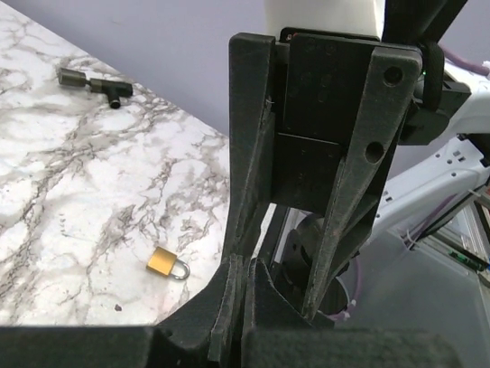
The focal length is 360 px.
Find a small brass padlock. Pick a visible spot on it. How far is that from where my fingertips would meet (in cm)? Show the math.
Where the fingertips would meet: at (245, 266), depth ≈ 14.9 cm
Small brass padlock: at (162, 261), depth ≈ 48.5 cm
Forward = object depth − fingertip depth = 48.5 − 14.9 = 33.6 cm
Right of the fingertips ≈ -12.8 cm
Down from the fingertips ≈ 3.6 cm
Distance = √(forward² + right² + down²) = √(33.6² + (-12.8)² + 3.6²) = 36.1 cm
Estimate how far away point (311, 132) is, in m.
0.187
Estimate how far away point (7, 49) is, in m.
0.621
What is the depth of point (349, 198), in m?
0.160
